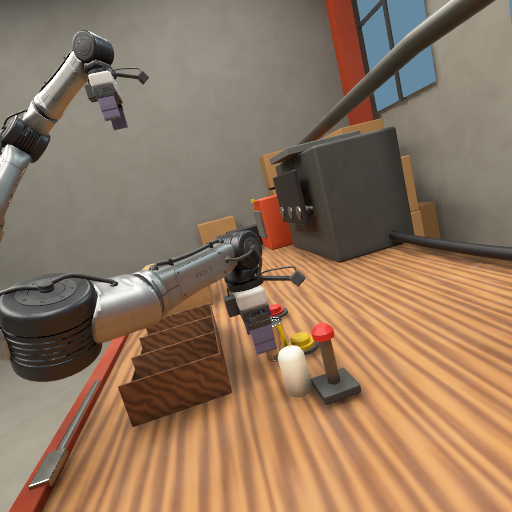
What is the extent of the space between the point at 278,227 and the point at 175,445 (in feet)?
4.923

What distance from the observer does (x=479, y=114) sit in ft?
10.473

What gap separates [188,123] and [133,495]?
4.777 m

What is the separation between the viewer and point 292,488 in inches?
15.61

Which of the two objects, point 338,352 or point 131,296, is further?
point 338,352

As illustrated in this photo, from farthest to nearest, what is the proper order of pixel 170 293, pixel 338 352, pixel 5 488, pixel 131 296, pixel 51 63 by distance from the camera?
pixel 51 63 → pixel 5 488 → pixel 338 352 → pixel 170 293 → pixel 131 296

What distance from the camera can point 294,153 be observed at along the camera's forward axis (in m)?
1.363

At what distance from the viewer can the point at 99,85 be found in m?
0.854

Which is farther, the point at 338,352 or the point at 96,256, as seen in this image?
the point at 96,256

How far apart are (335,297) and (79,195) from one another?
14.700 ft

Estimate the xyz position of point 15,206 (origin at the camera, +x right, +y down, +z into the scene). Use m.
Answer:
(-3.072, -0.632, 4.423)

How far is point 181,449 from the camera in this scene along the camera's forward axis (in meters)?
0.511

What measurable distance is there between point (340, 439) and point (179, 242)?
15.033ft

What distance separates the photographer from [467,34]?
3082mm

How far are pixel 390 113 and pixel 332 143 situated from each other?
3.797 metres

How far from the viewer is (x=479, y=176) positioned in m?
3.385

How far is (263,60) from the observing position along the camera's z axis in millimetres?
4743

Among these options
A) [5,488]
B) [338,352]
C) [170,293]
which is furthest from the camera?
[5,488]

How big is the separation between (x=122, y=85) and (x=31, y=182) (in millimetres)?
1703

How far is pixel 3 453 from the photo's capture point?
7.202 ft

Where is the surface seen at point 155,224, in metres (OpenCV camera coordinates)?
(-1.383, -0.434, 4.765)

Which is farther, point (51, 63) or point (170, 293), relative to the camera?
point (51, 63)

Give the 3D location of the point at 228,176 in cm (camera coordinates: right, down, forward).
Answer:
(-38.6, -111.6, 486.1)
